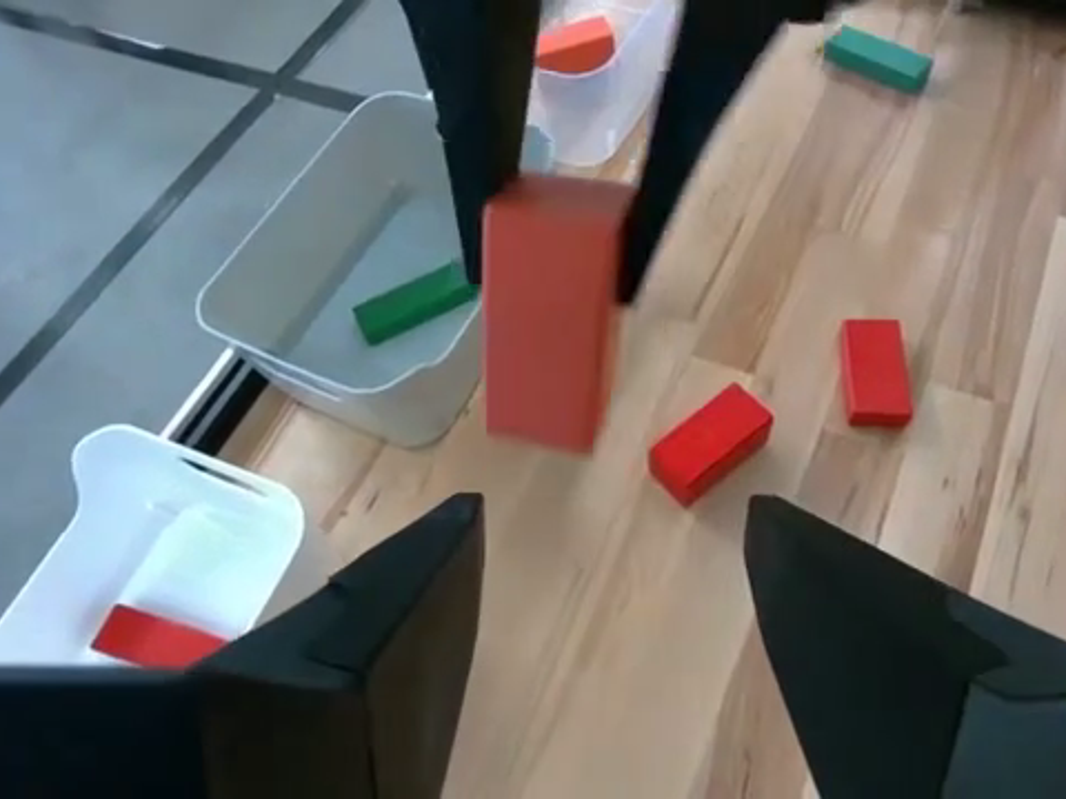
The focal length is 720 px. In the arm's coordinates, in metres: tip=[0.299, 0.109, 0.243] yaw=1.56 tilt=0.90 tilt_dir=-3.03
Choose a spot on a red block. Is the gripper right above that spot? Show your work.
Red block: at (161, 635)
Spot straight below the gripper: (668, 735)
Gap right in the image ≈ -0.255 m
Gap up in the image ≈ 0.048 m
Image right, in the arm's axes = (cos(yaw), sin(yaw)) = (cos(1.56), sin(1.56)) = (0.011, 1.000)
Image up, in the arm's axes = (-sin(yaw), cos(yaw)) = (-1.000, 0.011)
Move = gap right × image right + gap up × image up = -0.255 × (0.011, 1.000) + 0.048 × (-1.000, 0.011) = (-0.051, -0.254) m
New position = tip + move = (0.299, 0.109) + (-0.051, -0.254) = (0.248, -0.145) m
Distance to move = √((-0.051)² + (-0.254)²) = 0.259 m
Lined up (within 0.02 m)? 0.259 ≥ 0.02, so no
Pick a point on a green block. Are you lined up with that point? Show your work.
Green block: at (407, 300)
Spot straight below the gripper: (668, 735)
Gap right in the image ≈ -0.143 m
Gap up in the image ≈ 0.248 m
Image right, in the arm's axes = (cos(yaw), sin(yaw)) = (cos(1.56), sin(1.56)) = (0.011, 1.000)
Image up, in the arm's axes = (-sin(yaw), cos(yaw)) = (-1.000, 0.011)
Move = gap right × image right + gap up × image up = -0.143 × (0.011, 1.000) + 0.248 × (-1.000, 0.011) = (-0.250, -0.140) m
New position = tip + move = (0.299, 0.109) + (-0.250, -0.140) = (0.049, -0.031) m
Distance to move = √((-0.250)² + (-0.140)²) = 0.287 m
Lined up (within 0.02 m)? 0.287 ≥ 0.02, so no
